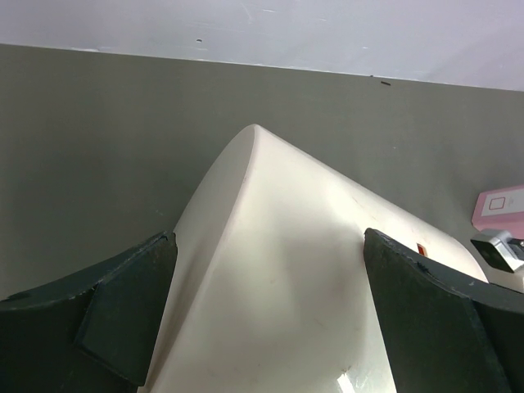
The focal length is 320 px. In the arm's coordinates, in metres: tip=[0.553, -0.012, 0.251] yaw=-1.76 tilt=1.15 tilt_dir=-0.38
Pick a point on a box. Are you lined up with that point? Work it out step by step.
Box: at (278, 278)
Going straight down, the gripper lands at: (268, 238)
Error right in the image ≈ -0.005 m, after correcting for the viewing angle (in raw pixels, the point is right of the landing spot)
Error up in the image ≈ -0.018 m
Image right, in the arm's axes = (cos(yaw), sin(yaw)) = (cos(-1.76), sin(-1.76)) = (-0.188, -0.982)
Image up, in the arm's axes = (-sin(yaw), cos(yaw)) = (0.982, -0.188)
Move = error right * image right + error up * image up = -0.005 * (-0.188, -0.982) + (-0.018) * (0.982, -0.188) = (-0.017, 0.008) m
New position = tip + move = (0.553, -0.012) + (-0.017, 0.008) = (0.536, -0.004) m
Length of the move = sqrt((-0.017)^2 + 0.008^2) = 0.019 m
Lined up (within 0.02 m)? 0.019 < 0.02, so yes
